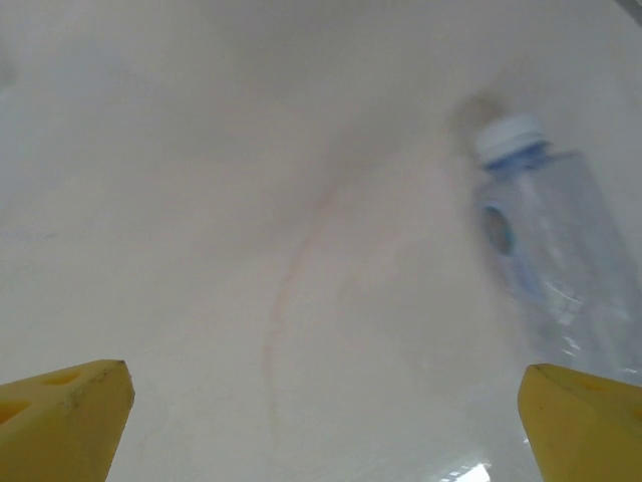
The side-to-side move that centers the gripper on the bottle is 13.6 centimeters right.
